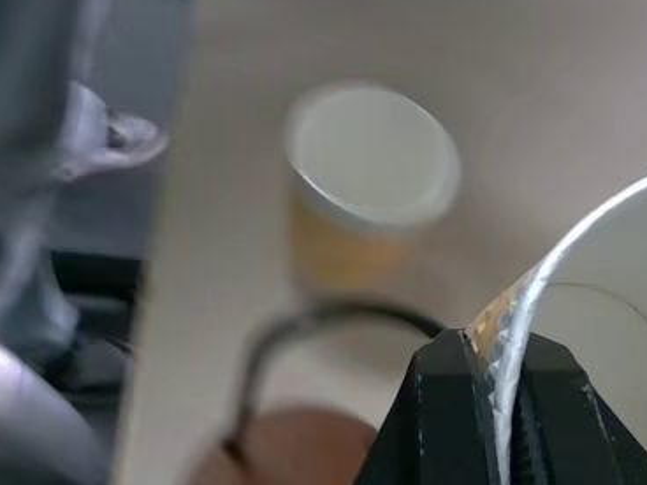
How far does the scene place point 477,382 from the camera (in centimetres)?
7.3

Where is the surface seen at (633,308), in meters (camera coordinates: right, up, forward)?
(0.061, -0.013, 0.132)

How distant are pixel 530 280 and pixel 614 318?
6.7 centimetres

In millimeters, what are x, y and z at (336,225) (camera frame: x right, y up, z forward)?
(6, 6, 288)

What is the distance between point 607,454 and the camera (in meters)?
0.064

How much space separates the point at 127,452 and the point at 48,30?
1.556ft

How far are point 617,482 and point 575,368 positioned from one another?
0.046 ft

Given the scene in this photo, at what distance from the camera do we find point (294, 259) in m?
0.350

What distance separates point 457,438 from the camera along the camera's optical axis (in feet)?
0.215

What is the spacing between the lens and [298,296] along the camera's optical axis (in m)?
0.346

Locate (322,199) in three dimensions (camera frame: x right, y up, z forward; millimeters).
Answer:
(0, 16, 276)

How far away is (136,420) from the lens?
301mm

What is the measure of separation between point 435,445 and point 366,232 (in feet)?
0.737

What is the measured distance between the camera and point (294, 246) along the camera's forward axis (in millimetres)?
341

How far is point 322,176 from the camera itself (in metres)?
0.315

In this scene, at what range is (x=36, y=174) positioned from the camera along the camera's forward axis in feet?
2.601

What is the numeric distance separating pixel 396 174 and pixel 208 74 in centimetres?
15.0
